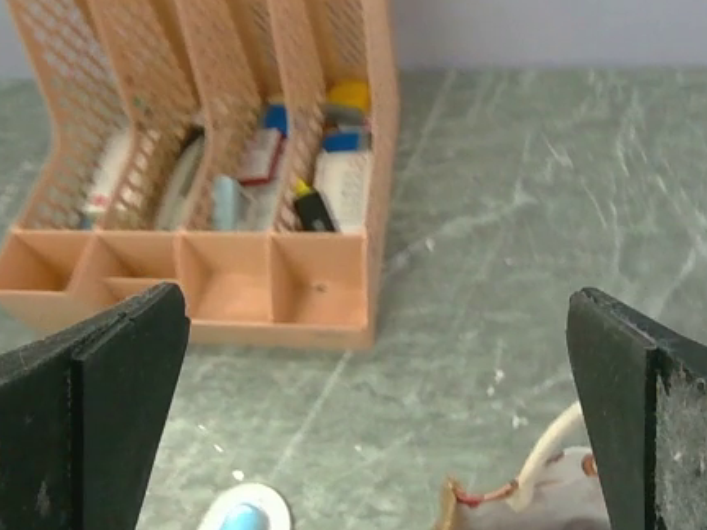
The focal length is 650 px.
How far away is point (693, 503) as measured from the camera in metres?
0.087

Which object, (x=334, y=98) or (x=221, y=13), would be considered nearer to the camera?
(x=221, y=13)

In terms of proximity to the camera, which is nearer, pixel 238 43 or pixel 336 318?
pixel 336 318

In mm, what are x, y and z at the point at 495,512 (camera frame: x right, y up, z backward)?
(82, -142, -374)

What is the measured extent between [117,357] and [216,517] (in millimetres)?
442

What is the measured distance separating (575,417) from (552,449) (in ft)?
0.078

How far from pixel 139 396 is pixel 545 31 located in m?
0.679

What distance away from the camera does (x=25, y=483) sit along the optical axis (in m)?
0.090

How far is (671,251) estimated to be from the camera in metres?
0.579

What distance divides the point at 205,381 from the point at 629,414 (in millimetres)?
512

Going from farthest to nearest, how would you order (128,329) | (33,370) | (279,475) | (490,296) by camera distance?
(490,296) → (279,475) → (128,329) → (33,370)

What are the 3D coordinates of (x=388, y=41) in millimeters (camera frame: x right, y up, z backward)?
(35, 221, -622)

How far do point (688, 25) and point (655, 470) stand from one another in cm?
69.9

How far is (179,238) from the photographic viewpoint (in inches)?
22.09

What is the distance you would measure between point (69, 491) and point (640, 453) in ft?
0.294

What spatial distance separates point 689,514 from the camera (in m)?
0.087

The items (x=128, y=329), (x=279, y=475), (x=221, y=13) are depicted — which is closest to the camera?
(x=128, y=329)

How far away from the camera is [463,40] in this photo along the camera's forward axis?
717 mm

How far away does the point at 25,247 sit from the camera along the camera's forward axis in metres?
0.607

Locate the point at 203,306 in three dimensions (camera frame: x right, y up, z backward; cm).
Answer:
(-13.4, -3.7, -59.5)

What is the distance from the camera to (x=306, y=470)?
52.7cm

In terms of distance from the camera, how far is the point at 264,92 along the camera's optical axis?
2.390ft
